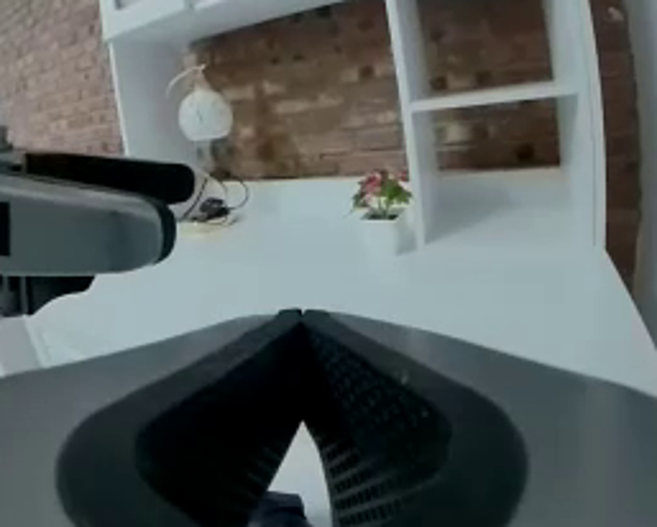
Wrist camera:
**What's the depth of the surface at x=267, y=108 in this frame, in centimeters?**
Approximately 104.5 centimeters.

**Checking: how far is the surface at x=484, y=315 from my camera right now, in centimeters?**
Approximately 53.5 centimeters.

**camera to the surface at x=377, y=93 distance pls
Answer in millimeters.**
Approximately 916 millimeters.

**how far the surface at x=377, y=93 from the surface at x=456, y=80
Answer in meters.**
Approximately 0.204 meters.

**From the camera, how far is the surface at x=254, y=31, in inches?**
Approximately 37.4 inches.

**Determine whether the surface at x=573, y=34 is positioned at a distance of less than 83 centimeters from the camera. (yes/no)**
Yes.

